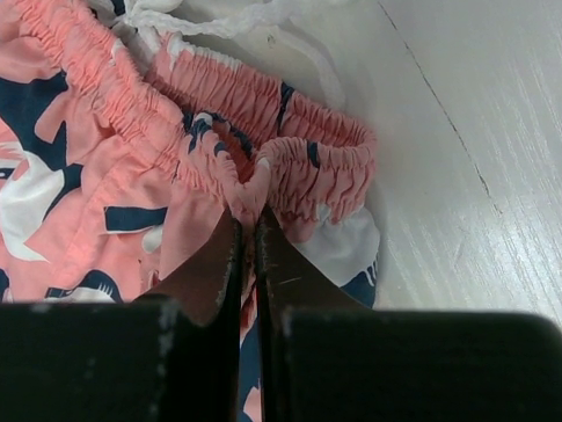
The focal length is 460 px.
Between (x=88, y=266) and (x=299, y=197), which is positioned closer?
(x=299, y=197)

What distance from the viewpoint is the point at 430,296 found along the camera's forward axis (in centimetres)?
18.5

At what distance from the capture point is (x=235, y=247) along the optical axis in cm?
11.6

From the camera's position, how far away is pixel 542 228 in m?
0.157

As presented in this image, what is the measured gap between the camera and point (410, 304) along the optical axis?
0.190 meters

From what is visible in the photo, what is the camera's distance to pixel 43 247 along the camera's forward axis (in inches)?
9.17

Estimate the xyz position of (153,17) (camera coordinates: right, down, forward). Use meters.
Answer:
(-0.050, -0.076, 0.171)

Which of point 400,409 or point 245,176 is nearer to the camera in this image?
point 400,409

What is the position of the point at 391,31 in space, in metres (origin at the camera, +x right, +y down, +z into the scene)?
(0.036, -0.060, 0.150)

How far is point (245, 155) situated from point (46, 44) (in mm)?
104

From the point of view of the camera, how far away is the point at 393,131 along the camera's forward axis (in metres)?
0.164

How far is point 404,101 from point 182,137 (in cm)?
8.4

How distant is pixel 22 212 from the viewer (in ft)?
0.736

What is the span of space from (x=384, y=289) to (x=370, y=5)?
0.362 ft

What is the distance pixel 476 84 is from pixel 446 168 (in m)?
0.030

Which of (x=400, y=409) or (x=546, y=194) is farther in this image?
(x=546, y=194)

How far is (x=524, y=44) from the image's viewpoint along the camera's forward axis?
13.7cm
